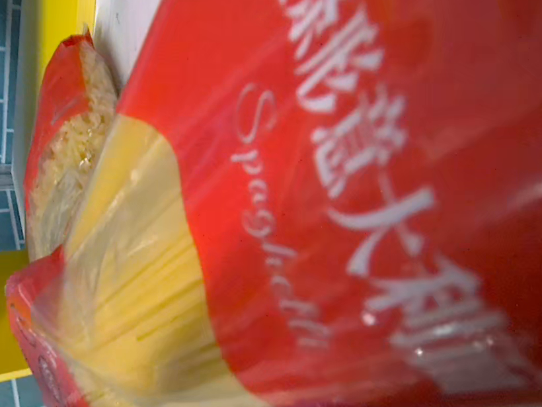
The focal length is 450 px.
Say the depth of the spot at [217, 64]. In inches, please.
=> It's about 2.9 inches away.
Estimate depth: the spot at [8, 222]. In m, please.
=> The spot at [8, 222] sits about 0.741 meters away.
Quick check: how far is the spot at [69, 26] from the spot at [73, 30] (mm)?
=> 9 millimeters
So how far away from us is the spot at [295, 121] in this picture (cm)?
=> Close to 6.4 centimeters.
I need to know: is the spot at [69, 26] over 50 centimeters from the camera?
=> no
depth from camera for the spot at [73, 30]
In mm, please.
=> It's roughly 315 millimeters from the lens.
